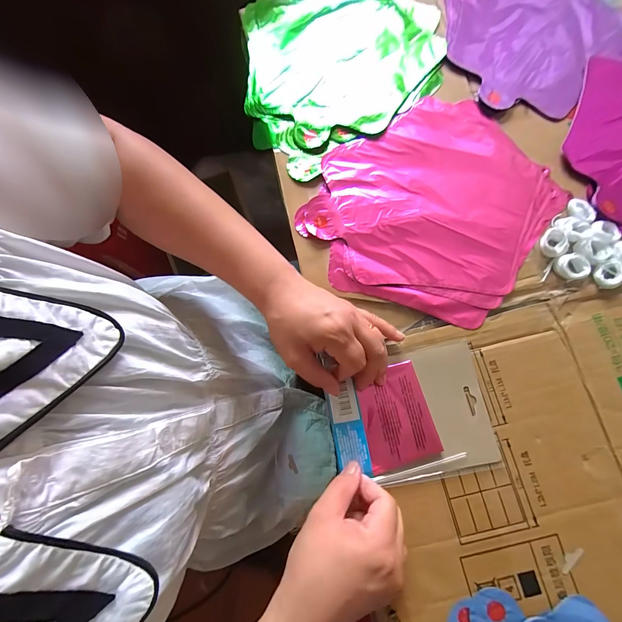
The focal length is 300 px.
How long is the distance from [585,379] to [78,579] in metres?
0.418

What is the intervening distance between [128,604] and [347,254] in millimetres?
308

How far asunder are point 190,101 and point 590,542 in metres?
1.181

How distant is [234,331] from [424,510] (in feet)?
0.911

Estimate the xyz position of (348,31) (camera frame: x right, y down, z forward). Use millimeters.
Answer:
(50, -376, 412)

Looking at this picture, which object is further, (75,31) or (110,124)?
(75,31)

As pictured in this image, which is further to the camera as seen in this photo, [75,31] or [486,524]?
[75,31]

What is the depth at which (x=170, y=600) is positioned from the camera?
22.4 centimetres

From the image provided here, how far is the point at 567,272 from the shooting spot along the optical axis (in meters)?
0.320

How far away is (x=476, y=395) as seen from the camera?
299mm

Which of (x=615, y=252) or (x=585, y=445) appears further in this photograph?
(x=615, y=252)

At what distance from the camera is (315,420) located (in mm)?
495

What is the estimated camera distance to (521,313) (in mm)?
315

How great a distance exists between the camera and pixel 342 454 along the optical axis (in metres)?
0.290

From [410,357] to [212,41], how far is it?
836 mm

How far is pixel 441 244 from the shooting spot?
32.9 centimetres

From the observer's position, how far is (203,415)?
268 mm

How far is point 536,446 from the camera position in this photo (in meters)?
0.287

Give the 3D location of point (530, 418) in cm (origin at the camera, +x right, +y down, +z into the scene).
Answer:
(21.1, 10.4, 29.1)

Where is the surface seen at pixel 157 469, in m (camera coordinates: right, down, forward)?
(-0.105, 0.109, 0.209)

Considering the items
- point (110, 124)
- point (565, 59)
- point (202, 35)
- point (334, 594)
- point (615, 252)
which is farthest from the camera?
point (202, 35)

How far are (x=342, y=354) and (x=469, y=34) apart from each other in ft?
1.477

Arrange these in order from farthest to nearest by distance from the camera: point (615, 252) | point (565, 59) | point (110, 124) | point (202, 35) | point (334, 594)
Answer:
point (202, 35) > point (565, 59) > point (615, 252) > point (110, 124) > point (334, 594)
